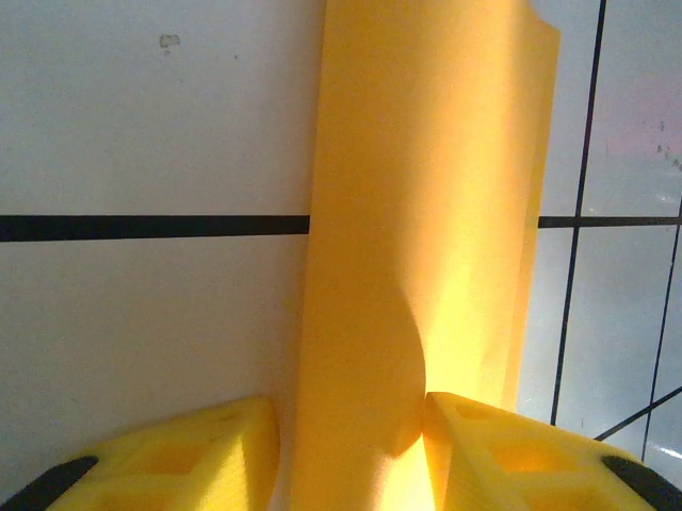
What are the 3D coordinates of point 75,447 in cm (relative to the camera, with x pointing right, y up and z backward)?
(-4.5, -3.2, -7.1)

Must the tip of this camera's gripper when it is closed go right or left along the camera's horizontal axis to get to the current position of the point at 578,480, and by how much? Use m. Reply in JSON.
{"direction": "right", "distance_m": 0.032}

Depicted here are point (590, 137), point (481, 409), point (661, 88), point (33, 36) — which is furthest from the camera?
point (661, 88)

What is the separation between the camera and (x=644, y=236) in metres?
0.187

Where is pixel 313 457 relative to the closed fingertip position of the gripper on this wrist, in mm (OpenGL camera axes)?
(-7, -7, 7)

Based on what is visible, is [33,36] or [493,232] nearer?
[33,36]

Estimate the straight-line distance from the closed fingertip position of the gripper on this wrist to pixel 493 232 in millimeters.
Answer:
52

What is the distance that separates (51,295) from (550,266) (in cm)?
14.4

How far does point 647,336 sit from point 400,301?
7.56 inches

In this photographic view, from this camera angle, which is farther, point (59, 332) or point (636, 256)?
point (636, 256)

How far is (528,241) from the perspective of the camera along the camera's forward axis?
5.37 inches

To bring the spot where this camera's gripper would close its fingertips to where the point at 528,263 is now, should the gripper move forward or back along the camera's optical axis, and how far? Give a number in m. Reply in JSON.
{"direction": "forward", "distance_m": 0.044}

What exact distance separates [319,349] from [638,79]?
0.170 m

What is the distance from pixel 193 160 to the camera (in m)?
0.075

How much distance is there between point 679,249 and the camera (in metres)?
0.214

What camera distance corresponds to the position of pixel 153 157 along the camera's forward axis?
7.1cm

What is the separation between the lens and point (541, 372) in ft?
0.506

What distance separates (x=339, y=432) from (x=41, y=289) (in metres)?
0.058

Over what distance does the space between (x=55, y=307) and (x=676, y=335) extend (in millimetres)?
284

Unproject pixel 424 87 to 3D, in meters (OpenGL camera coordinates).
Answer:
(0.015, 0.031, -0.076)

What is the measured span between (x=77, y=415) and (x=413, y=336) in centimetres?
6.1

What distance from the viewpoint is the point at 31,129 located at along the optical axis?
0.202 feet

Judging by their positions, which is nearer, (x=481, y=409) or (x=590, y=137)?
(x=481, y=409)

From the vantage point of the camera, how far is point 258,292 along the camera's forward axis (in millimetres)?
86

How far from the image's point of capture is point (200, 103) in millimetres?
74

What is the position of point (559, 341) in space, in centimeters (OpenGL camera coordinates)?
(8.3, -3.1, -15.8)

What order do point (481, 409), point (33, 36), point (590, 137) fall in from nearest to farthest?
point (33, 36)
point (481, 409)
point (590, 137)
